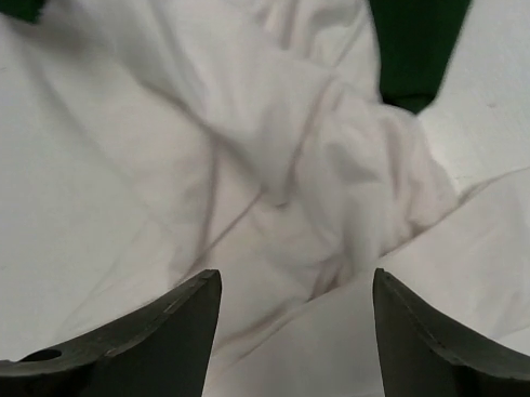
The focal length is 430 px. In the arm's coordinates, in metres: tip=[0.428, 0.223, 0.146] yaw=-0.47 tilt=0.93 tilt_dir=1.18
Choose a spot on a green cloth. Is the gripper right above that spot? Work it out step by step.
Green cloth: pixel (420, 4)
Spot straight below the gripper: (320, 269)
Gap right in the image ≈ 0.059 m
Gap up in the image ≈ 0.162 m
Image right, in the arm's axes = (cos(yaw), sin(yaw)) = (cos(-0.47), sin(-0.47)) = (0.892, -0.453)
Image up, in the arm's axes = (-sin(yaw), cos(yaw)) = (0.453, 0.892)
Move = gap right · image right + gap up · image up = 0.059 · (0.892, -0.453) + 0.162 · (0.453, 0.892) = (0.126, 0.118) m
New position = tip + move = (0.428, 0.223) + (0.126, 0.118) = (0.554, 0.341) m
Distance to move = √(0.126² + 0.118²) = 0.173 m
Lined up (within 0.02 m)? 0.173 ≥ 0.02, so no
